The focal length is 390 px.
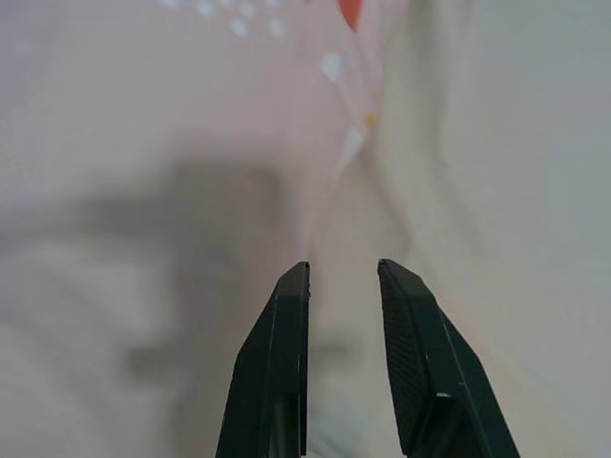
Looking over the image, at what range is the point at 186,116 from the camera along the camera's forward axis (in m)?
0.14

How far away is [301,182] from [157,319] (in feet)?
0.25

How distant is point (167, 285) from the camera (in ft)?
0.43

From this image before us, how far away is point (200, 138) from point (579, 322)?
0.714ft

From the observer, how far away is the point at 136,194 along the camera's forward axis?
0.424 feet

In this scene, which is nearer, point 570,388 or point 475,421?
point 475,421

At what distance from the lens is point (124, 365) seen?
0.408 feet

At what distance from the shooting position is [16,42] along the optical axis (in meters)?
0.13

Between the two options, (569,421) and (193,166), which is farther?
(569,421)

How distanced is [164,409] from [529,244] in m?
0.21

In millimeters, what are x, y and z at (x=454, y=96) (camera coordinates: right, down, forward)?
(106, -90, 275)

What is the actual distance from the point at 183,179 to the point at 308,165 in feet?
0.18

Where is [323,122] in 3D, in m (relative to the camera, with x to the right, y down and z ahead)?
(0.007, -0.044, 0.168)

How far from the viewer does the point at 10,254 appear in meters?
0.12

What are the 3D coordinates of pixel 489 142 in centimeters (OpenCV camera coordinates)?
(12.3, -5.4, 25.8)

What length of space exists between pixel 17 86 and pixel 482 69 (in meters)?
0.28

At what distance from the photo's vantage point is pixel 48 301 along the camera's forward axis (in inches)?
4.71

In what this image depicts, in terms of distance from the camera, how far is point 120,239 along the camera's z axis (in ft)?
0.42

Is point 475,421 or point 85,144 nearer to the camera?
point 475,421

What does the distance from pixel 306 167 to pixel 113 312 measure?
0.09 meters

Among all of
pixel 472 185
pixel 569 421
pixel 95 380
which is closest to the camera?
pixel 95 380

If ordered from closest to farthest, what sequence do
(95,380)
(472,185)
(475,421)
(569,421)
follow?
(475,421) < (95,380) < (569,421) < (472,185)

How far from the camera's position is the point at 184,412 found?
0.13 meters
